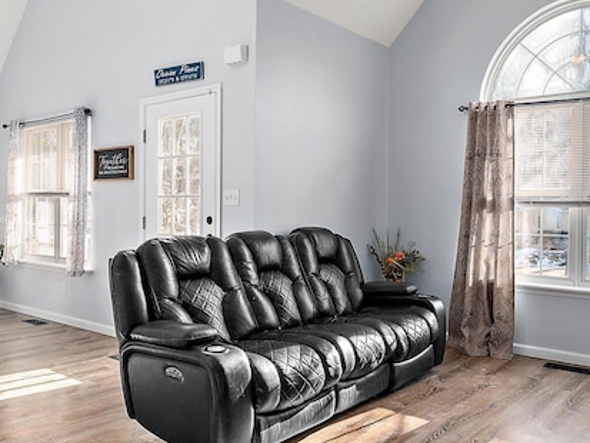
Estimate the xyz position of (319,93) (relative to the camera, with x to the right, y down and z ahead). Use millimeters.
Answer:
(199, -1037, 4682)

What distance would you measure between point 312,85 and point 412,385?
240cm

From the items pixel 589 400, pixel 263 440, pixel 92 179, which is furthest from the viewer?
pixel 92 179

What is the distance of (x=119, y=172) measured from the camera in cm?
521

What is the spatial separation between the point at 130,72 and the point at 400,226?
2756 mm

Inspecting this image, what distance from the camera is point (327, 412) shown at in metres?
3.08

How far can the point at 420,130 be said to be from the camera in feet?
16.8

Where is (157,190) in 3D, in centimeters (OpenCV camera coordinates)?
(-114, -26, 490)

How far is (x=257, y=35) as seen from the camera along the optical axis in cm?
413

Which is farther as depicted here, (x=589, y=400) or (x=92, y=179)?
(x=92, y=179)

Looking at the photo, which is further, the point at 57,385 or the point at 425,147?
the point at 425,147

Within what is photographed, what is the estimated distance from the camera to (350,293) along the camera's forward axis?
166 inches

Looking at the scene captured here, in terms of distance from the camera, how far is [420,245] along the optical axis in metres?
5.14

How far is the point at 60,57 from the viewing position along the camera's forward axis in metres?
5.83

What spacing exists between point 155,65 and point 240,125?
3.82 feet

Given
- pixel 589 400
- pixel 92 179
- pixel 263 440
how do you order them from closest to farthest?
pixel 263 440
pixel 589 400
pixel 92 179

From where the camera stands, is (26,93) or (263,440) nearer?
(263,440)

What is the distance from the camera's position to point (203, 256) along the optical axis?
346 centimetres

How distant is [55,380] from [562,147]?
4.04 metres

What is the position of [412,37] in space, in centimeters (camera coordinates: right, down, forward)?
(106, -166, 519)

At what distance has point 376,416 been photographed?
10.7 feet

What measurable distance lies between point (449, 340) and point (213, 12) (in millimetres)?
3215

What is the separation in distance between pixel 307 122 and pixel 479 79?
4.89 ft
